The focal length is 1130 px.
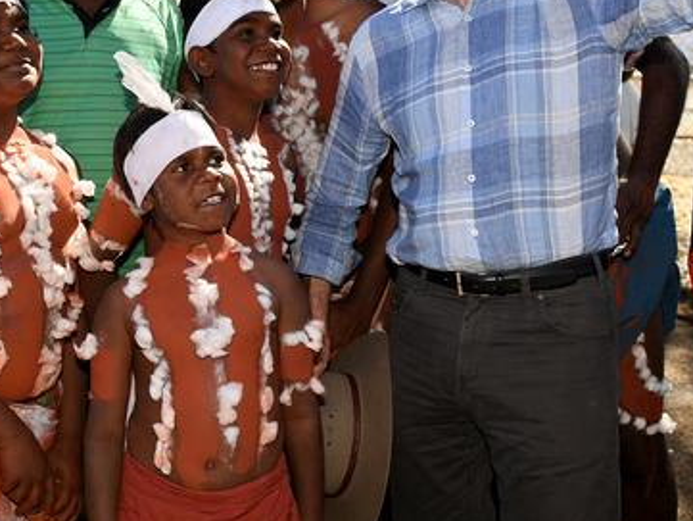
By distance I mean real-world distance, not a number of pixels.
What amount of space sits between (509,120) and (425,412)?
2.62 ft

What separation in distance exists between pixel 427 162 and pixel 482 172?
156mm

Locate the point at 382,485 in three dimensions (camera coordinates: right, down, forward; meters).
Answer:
(0.10, 0.59, 3.05)

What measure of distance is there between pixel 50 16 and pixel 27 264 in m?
0.93

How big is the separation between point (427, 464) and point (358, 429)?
0.22 m

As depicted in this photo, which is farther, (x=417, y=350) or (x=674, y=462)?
(x=674, y=462)

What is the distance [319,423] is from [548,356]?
629 millimetres

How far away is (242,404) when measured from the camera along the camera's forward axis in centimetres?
277

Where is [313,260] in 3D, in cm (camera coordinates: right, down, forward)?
(-9, 0, 315)

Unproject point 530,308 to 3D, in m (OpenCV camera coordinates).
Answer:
(0.43, 0.11, 2.68)

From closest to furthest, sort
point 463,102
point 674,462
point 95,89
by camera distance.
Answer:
point 463,102 < point 95,89 < point 674,462

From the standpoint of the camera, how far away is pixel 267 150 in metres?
3.26

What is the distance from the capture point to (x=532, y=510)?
2756 millimetres

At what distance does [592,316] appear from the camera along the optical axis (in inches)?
107

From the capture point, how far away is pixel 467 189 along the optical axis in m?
2.70

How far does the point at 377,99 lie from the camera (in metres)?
2.91

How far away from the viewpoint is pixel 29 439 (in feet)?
8.66

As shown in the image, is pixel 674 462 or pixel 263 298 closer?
pixel 263 298

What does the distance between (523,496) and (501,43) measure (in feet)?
3.56

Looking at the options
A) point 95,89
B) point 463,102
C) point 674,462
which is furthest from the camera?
point 674,462

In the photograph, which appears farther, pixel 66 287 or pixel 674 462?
pixel 674 462

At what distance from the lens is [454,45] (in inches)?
107

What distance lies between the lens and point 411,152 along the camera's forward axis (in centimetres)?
281
